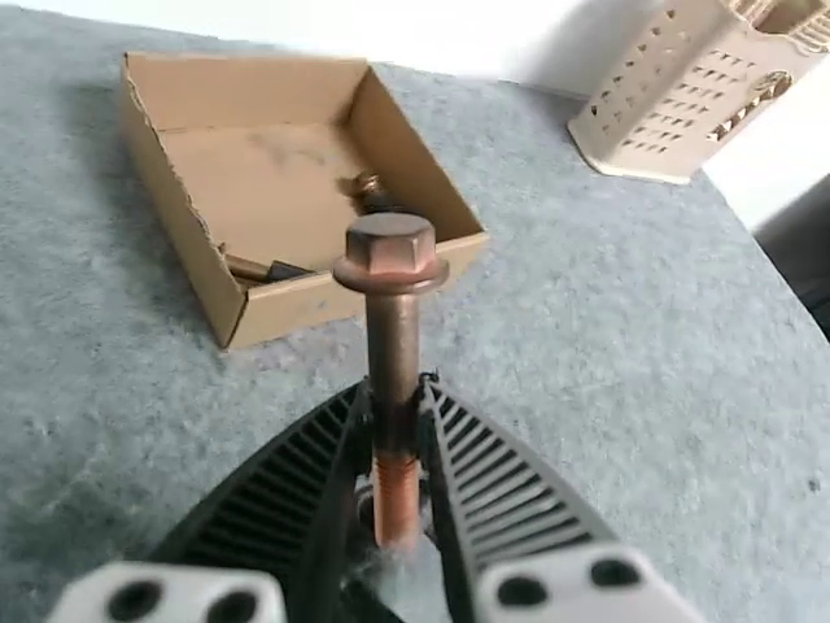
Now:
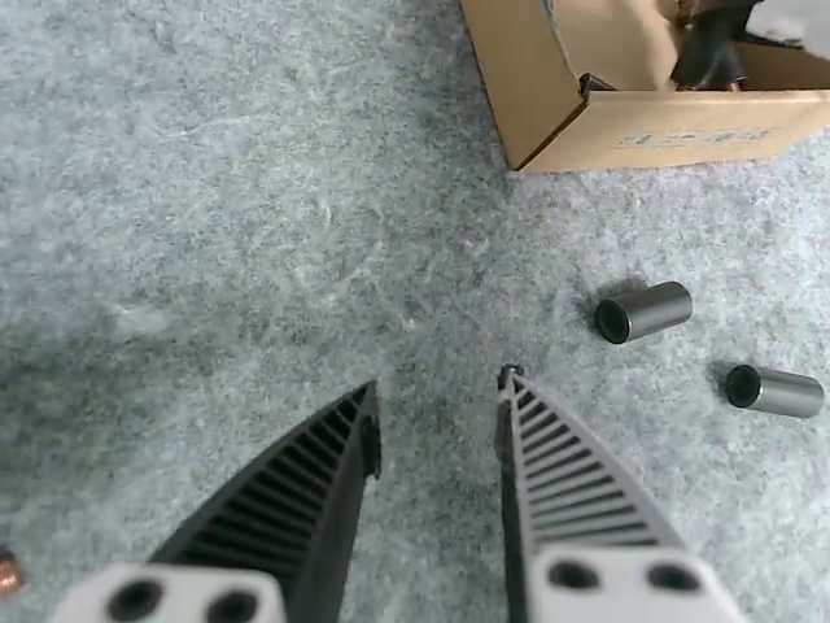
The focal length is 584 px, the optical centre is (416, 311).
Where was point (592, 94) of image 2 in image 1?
[250, 291]
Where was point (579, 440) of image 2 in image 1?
on the gripper
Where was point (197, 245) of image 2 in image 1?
out of view
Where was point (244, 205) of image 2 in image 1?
out of view
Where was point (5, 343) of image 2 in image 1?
out of view
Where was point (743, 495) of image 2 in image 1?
hidden
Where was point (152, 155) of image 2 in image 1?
out of view
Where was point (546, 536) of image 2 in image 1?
on the gripper
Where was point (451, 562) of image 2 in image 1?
out of view
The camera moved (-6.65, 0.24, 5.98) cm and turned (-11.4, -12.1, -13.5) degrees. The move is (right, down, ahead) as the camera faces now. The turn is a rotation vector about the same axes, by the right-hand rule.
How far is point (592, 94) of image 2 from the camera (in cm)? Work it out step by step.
Same point in image 1: (250, 291)
Lens distortion: small
Corrected for the turn = (250, 291) rotated by (11.4, 12.1, 13.5) degrees = (396, 152)
Disparity in x = 396 - 592 = -196 px
Pixels from centre = 396 - 416 = -20 px
Depth = (focal length * move right - pixels from centre * move ahead) / disparity = (584 * (-6.65) - (-20) * 5.98) / (-196) = (-3883.6 - (-119.6)) / (-196) = -3764 / (-196) = 19.2 cm
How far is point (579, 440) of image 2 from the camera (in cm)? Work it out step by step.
Same point in image 1: it moves with the camera, so can't triangulate
Depth by eye: about 10.5 cm
